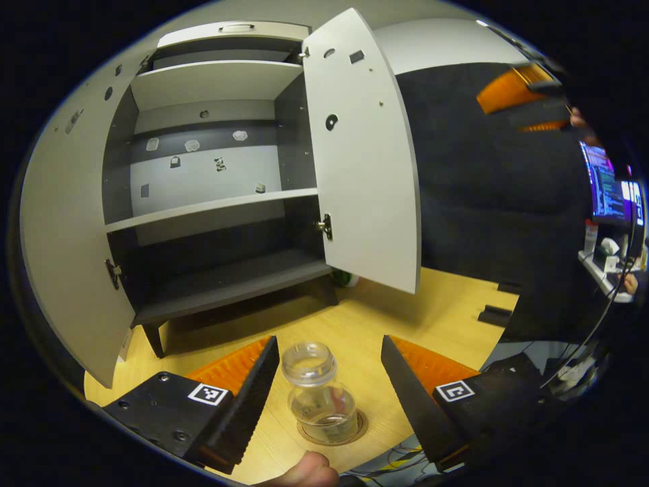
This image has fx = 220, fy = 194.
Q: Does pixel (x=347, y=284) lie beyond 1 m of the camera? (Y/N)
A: N.
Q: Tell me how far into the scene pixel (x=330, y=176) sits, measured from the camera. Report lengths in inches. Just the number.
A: 16.0
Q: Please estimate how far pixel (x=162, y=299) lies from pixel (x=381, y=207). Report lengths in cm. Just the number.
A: 49.1
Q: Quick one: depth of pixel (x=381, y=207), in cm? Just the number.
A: 32.0
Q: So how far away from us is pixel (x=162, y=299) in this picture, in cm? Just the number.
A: 36.4
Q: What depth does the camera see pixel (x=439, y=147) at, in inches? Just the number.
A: 34.1
